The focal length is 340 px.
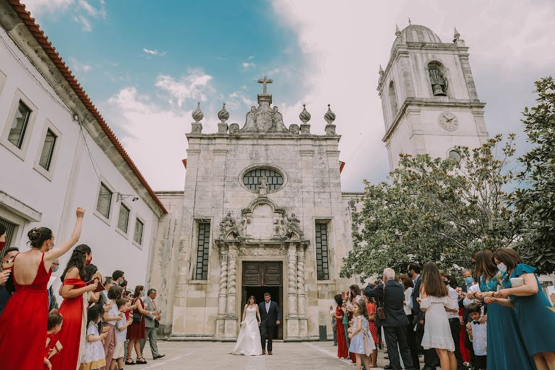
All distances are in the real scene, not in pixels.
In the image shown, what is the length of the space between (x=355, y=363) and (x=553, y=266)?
464 cm

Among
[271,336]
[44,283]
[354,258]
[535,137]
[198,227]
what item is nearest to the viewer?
[44,283]

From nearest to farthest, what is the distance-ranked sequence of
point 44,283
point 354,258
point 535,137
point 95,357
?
point 44,283
point 95,357
point 535,137
point 354,258

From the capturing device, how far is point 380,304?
670 centimetres

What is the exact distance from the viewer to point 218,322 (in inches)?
606

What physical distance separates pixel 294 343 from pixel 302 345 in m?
1.04

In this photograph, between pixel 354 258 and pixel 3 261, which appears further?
pixel 354 258

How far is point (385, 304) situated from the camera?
624 centimetres

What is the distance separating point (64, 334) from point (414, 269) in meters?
5.86

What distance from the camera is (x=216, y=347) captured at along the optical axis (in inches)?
492

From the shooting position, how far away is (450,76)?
23.0m

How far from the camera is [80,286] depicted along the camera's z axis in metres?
4.19

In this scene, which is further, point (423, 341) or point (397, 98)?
point (397, 98)

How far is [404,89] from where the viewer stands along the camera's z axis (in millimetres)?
22375

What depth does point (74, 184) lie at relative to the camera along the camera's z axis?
10117 mm

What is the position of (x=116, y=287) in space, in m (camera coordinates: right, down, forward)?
(-2.87, 1.83, 6.07)

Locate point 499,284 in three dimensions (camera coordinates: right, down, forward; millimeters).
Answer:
(2797, 1256, 4277)

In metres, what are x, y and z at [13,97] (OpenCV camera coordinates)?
(-5.88, -1.94, 7.55)

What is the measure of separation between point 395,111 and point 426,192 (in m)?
15.1

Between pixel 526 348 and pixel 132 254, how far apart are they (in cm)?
1461

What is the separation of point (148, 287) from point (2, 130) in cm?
1165

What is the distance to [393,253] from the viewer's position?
12320mm

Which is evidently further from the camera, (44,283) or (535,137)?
(535,137)
